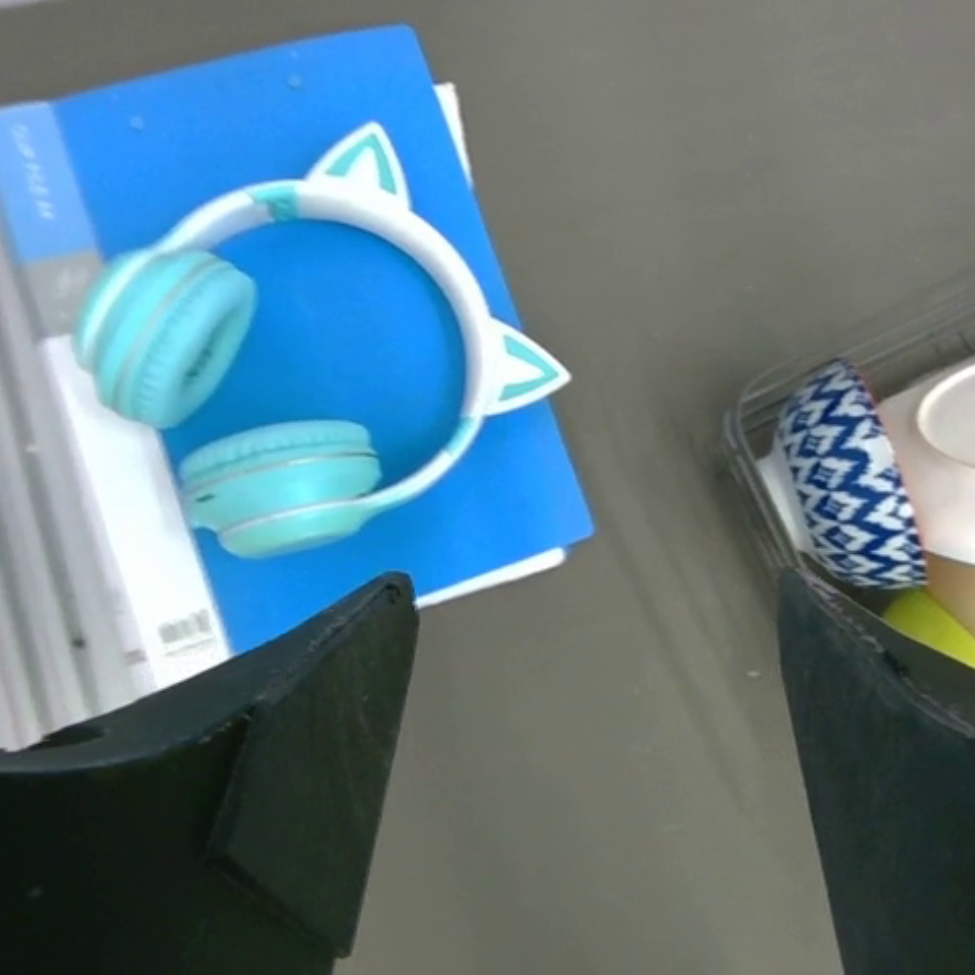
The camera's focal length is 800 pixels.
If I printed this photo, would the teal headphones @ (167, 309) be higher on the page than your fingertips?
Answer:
Yes.
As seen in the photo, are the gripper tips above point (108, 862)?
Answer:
Yes.
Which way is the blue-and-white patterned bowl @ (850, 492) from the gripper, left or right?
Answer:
Right, as far as I can tell.
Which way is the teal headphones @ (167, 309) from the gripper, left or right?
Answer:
Left, as far as I can tell.
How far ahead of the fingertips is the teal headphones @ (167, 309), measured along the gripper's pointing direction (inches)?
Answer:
Something like 7.9 inches.
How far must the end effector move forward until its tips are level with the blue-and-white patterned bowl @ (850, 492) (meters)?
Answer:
The blue-and-white patterned bowl @ (850, 492): 0.138 meters.
